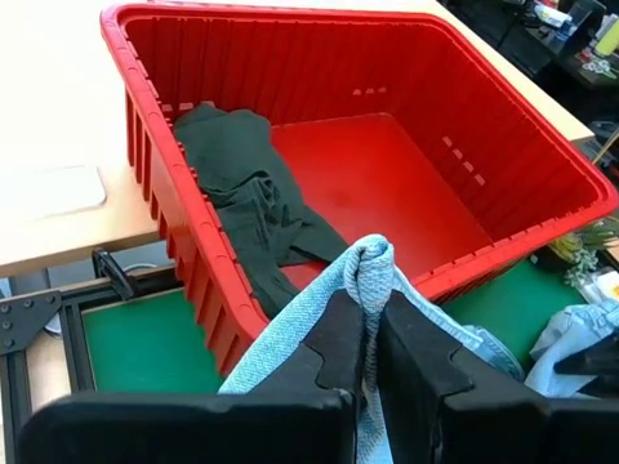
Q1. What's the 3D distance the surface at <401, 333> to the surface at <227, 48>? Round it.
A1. approx. 56 cm

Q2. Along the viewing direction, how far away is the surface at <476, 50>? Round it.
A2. approx. 69 cm

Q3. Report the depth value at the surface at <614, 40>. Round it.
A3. approx. 202 cm

